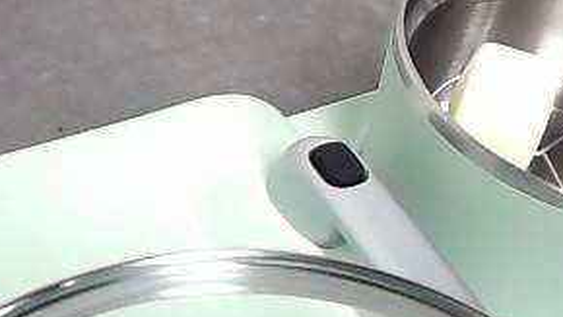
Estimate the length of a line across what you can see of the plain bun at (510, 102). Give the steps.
Actual size ≈ 3.9 cm
Edge pixels: (462, 78), (549, 121)
Size in pixels = sqrt((549 - 462)^2 + (121 - 78)^2) = 97 px
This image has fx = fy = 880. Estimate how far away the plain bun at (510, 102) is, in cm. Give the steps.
Depth = focal length * actual size / size in pixels = 880 * 3.9 / 97 = 35.4 cm
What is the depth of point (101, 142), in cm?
35.4
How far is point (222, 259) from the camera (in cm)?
18.5
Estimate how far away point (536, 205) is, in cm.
29.9
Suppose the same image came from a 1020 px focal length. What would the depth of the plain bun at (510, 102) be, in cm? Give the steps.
Depth = focal length * actual size / size in pixels = 1020 * 3.9 / 97 = 41.0 cm
